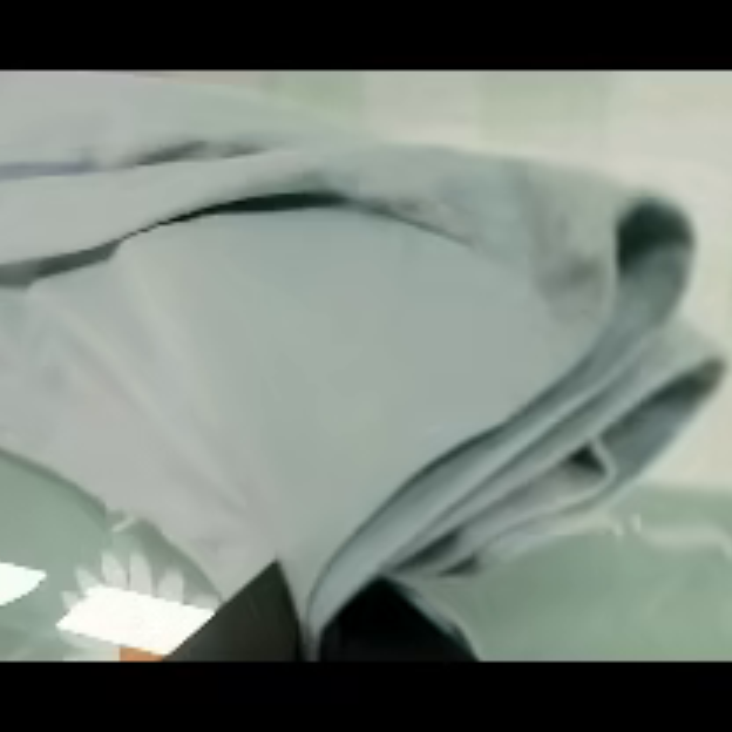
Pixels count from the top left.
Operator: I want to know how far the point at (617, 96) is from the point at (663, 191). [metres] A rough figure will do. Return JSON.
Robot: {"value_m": 0.03}
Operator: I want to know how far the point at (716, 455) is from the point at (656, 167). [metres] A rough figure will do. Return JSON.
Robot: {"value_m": 0.10}
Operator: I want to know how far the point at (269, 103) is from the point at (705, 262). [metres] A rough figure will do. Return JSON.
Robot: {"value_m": 0.17}
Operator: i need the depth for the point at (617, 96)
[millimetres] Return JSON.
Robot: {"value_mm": 263}
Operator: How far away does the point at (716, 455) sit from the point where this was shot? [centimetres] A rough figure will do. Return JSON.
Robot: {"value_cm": 29}
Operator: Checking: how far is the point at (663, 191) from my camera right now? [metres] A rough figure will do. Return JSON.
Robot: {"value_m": 0.27}
